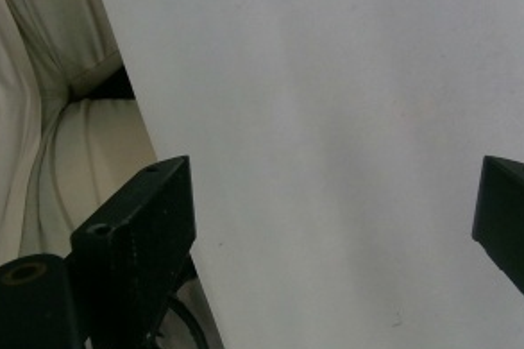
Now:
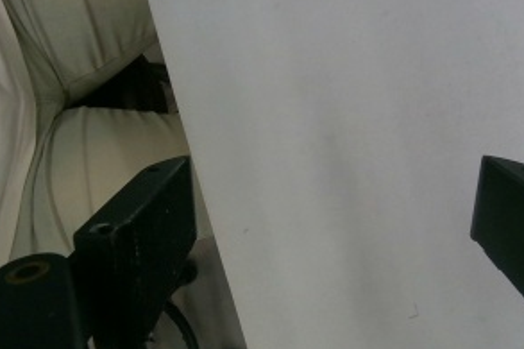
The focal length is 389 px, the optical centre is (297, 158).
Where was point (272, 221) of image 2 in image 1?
[248, 232]
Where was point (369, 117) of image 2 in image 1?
[341, 120]
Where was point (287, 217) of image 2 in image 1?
[262, 228]
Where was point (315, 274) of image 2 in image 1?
[295, 285]
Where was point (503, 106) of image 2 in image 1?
[483, 101]
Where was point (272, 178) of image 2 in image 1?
[245, 188]
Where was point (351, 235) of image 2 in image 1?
[329, 243]
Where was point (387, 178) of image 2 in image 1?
[363, 182]
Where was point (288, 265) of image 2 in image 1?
[267, 277]
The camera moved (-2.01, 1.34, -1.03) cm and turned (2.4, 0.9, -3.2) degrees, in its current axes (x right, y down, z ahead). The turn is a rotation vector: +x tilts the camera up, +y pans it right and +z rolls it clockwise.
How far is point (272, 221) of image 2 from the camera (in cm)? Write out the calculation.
In image 1: (248, 232)
Lens distortion: small
With the camera's turn undone = (248, 232) rotated by (-2.4, -0.9, 3.2) degrees = (237, 246)
Disparity in x = 237 - 272 = -35 px
Pixels from centre = 237 - 297 = -60 px
Depth = (focal length * move right - pixels from centre * move ahead) / disparity = (389 * (-2.01) - (-60) * (-1.03)) / (-35) = (-781.89 - 61.8) / (-35) = -843.69 / (-35) = 24.1 cm
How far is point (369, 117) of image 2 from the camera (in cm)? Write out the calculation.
In image 1: (341, 120)
Lens distortion: small
With the camera's turn undone = (341, 120) rotated by (-2.4, -0.9, 3.2) degrees = (336, 139)
Disparity in x = 336 - 369 = -33 px
Pixels from centre = 336 - 297 = 39 px
Depth = (focal length * move right - pixels from centre * move ahead) / disparity = (389 * (-2.01) - 39 * (-1.03)) / (-33) = (-781.89 - (-40.17)) / (-33) = -741.72 / (-33) = 22.5 cm
